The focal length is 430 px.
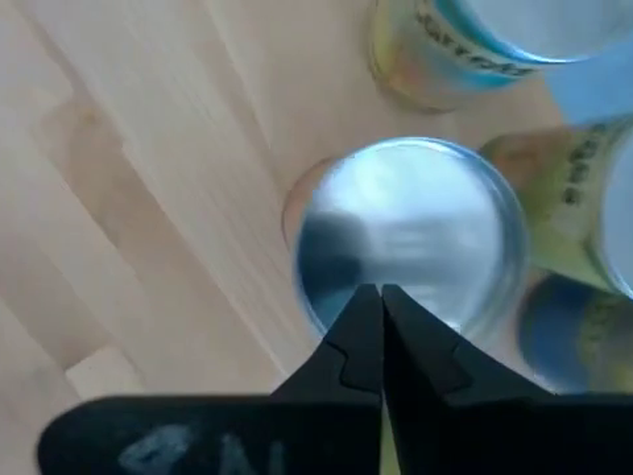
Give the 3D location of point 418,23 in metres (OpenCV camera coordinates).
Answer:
(0.035, -0.072, 0.142)

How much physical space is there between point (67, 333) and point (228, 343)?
127 mm

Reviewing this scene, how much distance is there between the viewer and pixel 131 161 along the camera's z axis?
0.339 m

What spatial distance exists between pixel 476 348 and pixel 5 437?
16.68 inches

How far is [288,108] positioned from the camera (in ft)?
0.673

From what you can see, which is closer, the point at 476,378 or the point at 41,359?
the point at 476,378

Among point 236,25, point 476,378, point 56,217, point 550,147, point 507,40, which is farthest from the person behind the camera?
point 56,217

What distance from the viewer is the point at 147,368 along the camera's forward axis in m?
0.361

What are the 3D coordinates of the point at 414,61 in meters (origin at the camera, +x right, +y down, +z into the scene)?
(0.038, -0.068, 0.162)

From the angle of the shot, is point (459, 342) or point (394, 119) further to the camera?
point (394, 119)

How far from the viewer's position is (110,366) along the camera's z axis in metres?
0.357

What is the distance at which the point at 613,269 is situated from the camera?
0.129m

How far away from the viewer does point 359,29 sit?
8.03 inches

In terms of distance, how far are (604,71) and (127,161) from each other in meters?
1.439

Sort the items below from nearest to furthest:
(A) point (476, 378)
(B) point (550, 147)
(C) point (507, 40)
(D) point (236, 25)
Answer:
(A) point (476, 378)
(C) point (507, 40)
(B) point (550, 147)
(D) point (236, 25)

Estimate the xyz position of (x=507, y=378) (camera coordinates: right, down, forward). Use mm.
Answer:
(28, 20, 61)

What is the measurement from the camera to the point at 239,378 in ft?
1.216

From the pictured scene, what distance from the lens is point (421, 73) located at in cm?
16.6

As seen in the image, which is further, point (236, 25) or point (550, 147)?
point (236, 25)

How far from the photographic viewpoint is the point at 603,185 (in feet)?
0.414

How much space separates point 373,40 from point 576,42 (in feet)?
0.309

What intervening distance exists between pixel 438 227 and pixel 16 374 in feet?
1.230

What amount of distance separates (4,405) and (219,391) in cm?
16.9
